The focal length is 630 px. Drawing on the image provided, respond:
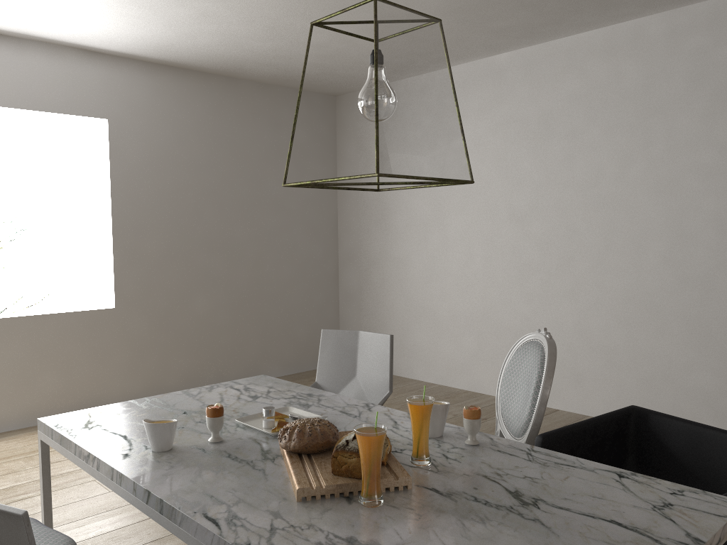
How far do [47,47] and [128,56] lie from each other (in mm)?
496

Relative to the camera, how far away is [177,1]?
325 cm

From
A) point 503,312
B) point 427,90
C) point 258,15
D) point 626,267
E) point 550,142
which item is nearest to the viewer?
point 427,90

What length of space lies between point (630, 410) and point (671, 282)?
71.4 inches

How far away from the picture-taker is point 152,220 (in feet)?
14.5

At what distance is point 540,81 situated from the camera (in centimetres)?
408

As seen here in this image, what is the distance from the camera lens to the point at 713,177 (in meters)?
3.37

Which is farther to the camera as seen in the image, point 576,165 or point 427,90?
point 576,165

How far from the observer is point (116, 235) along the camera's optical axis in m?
4.24

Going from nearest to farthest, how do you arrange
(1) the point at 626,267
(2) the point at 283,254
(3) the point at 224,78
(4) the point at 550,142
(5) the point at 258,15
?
(5) the point at 258,15, (1) the point at 626,267, (4) the point at 550,142, (3) the point at 224,78, (2) the point at 283,254

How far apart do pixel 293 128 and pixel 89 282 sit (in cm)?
363

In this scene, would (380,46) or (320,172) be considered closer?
(380,46)

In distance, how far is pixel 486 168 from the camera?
14.5 ft

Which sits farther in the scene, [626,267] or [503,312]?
[503,312]

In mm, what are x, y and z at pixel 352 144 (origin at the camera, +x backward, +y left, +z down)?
(-5404, 94, -1100)

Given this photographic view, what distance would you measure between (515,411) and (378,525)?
100 cm

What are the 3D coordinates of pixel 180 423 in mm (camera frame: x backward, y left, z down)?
(-1945, 565, 466)

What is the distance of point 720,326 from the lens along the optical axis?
11.1ft

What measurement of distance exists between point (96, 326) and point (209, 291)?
86 cm

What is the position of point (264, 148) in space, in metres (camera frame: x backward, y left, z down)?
(-5.03, 0.79, -0.99)

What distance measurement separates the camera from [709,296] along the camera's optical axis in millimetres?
3411

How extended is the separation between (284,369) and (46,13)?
3063mm

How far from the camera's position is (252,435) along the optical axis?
1817mm
